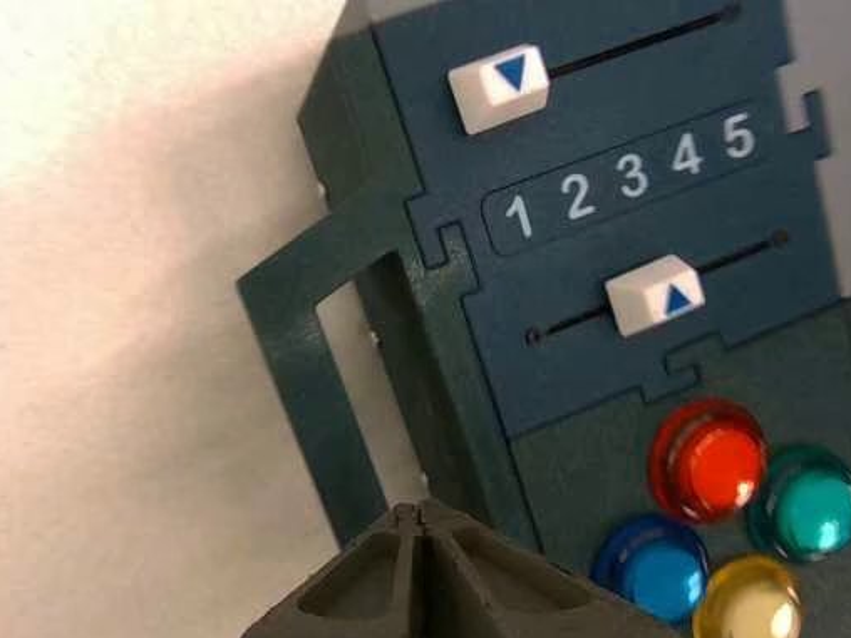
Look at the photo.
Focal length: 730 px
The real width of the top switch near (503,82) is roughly 2.0 cm.
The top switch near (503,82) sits 15.2 cm from the camera.
